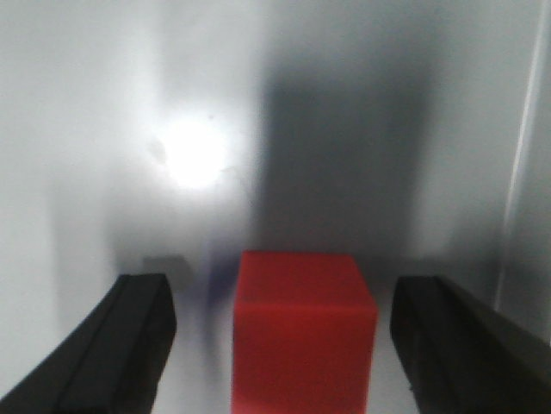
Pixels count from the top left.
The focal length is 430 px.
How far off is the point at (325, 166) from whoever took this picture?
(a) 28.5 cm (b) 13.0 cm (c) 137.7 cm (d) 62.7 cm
b
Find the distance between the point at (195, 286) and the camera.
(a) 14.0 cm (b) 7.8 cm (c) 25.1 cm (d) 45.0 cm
a
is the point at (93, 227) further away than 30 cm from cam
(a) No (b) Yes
a
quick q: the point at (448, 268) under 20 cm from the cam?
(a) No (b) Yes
b
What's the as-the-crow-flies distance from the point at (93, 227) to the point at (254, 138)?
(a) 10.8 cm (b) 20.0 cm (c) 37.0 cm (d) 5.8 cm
d
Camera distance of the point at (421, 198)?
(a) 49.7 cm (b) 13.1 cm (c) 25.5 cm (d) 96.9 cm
b
